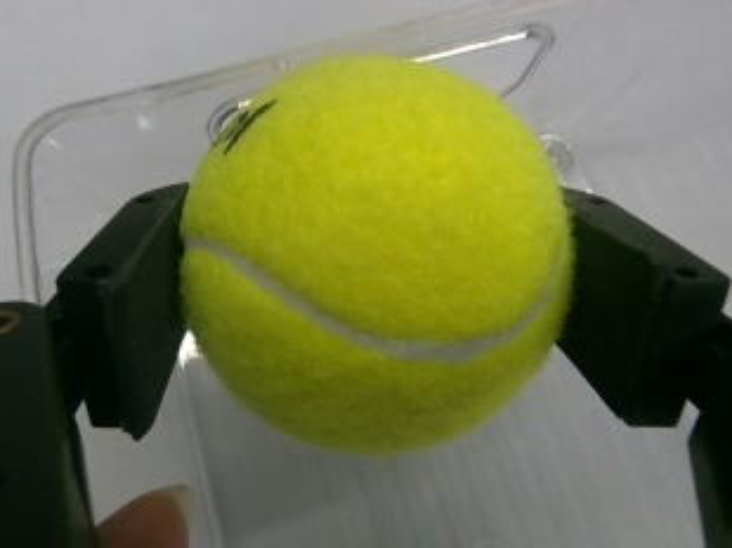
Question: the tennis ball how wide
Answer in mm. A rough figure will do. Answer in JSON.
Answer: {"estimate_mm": 66}

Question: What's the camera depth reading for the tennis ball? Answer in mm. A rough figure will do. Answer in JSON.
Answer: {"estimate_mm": 73}

